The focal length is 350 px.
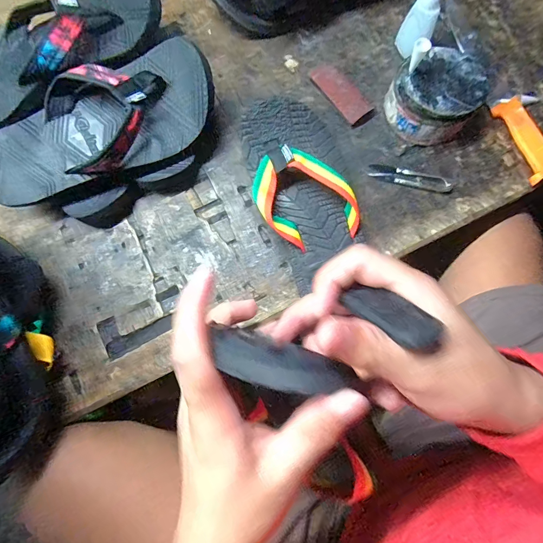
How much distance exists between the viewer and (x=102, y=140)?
39.4 centimetres

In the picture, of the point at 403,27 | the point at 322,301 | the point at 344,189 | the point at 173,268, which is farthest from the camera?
the point at 403,27

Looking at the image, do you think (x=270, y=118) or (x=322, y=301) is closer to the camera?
(x=322, y=301)

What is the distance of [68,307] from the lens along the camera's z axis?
39.8cm

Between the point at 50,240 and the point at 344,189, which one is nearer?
the point at 344,189

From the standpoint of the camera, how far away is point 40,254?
0.420m

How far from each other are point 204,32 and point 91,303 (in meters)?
0.408

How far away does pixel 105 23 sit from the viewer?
0.399m

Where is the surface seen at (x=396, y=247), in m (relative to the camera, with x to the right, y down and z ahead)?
(0.151, -0.029, 0.426)

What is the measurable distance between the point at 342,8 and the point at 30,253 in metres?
0.527

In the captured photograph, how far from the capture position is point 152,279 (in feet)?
1.380

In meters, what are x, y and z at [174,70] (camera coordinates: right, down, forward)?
(-0.107, -0.222, 0.390)

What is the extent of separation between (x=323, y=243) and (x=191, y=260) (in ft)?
0.521

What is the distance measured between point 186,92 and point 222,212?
14.0 centimetres

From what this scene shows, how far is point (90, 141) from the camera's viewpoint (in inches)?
15.46

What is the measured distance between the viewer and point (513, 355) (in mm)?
229

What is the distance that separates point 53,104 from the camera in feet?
1.283

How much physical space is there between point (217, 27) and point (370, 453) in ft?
1.896

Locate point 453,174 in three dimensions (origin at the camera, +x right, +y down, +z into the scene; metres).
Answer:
(0.233, -0.124, 0.453)

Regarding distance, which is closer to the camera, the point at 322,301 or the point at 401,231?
the point at 322,301

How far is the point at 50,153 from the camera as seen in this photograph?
38.9 centimetres

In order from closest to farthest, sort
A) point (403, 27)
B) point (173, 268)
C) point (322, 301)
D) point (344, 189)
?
point (322, 301) < point (344, 189) < point (173, 268) < point (403, 27)

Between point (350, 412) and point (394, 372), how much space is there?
2.9 centimetres
